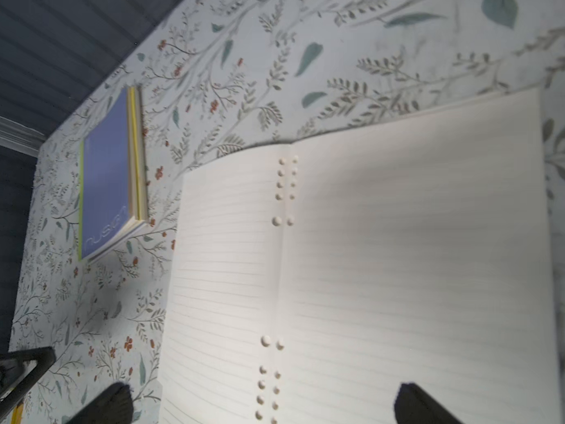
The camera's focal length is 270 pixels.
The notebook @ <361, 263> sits 112mm from the gripper's fingertips.
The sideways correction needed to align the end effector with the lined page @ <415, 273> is 88mm right.
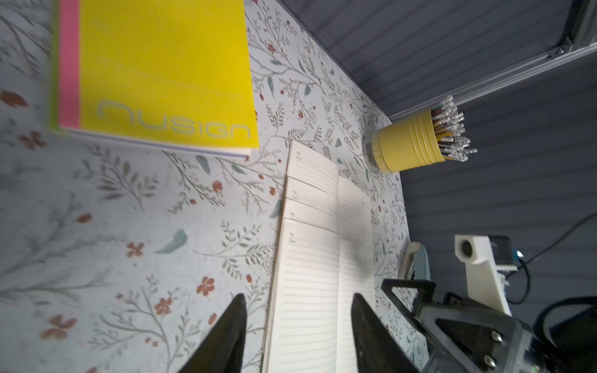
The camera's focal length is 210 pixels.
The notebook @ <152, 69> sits 207mm from the gripper's fingertips.
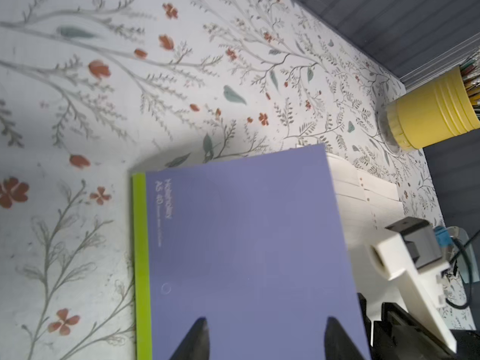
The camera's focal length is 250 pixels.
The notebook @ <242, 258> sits 79mm from the gripper's fingertips.
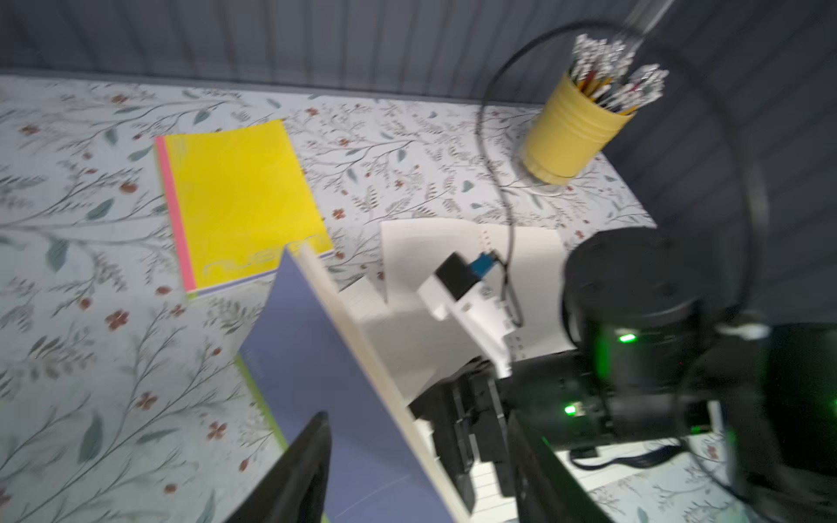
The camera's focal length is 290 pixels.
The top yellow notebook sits 345mm from the gripper's fingertips.
